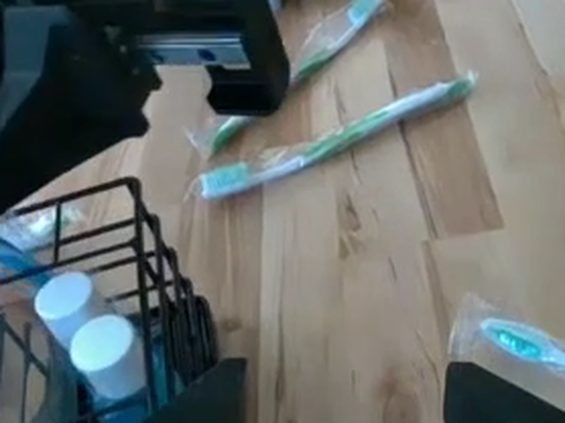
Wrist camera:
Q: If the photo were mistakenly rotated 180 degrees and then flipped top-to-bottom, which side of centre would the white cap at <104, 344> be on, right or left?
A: Right.
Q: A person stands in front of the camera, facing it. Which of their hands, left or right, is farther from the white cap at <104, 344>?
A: Left.
